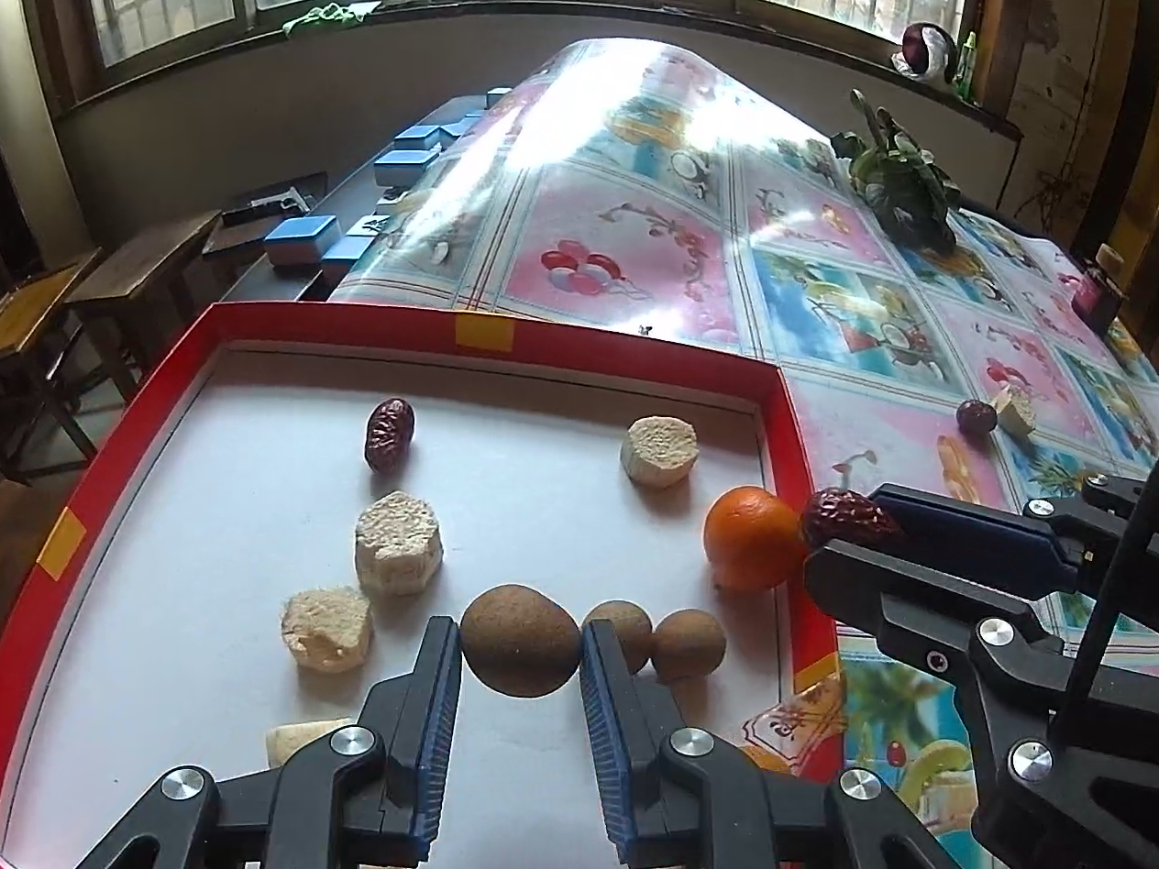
1. To nest the dark red date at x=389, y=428 onto the orange fruit at x=751, y=531, which horizontal direction must the dark red date move as the camera sees it: right or left?
right
2. Suppose the orange fruit at x=751, y=531 stays put and the dark red date gets nudged toward it. Seen from the camera, does the dark red date slide left or right?
right
